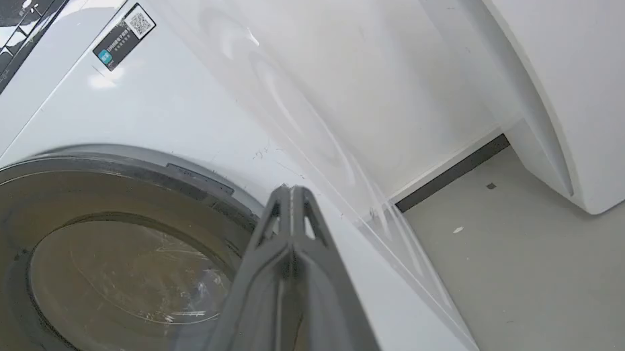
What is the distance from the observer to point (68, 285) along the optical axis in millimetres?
454

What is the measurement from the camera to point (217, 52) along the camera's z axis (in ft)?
1.202

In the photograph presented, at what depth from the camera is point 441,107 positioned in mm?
861

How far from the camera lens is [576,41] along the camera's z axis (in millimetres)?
466

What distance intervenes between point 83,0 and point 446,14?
18.72 inches

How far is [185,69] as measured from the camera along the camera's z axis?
0.994ft

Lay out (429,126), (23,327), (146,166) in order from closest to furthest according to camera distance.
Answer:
1. (146,166)
2. (23,327)
3. (429,126)

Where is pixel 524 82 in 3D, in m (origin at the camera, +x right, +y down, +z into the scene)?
(0.320, -0.141, 0.519)

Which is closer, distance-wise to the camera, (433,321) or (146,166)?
(146,166)

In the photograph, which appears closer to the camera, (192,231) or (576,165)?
(192,231)

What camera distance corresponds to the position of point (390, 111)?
0.859 metres

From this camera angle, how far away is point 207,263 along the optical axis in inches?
18.04

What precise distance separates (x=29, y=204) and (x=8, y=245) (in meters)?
0.087

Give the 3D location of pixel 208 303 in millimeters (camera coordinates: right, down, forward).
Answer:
(-160, 197, 492)

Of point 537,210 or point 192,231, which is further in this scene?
point 537,210

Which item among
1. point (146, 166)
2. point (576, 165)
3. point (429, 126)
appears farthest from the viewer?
point (429, 126)

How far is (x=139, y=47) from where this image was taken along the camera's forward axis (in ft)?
0.968

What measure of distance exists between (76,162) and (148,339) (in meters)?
0.356

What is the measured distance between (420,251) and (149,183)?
61.8 cm

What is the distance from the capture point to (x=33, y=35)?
291 mm

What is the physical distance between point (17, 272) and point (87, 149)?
23.5 cm

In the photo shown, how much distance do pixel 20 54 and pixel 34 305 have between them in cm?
36.2

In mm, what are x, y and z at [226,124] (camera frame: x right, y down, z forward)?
(-88, -52, 327)
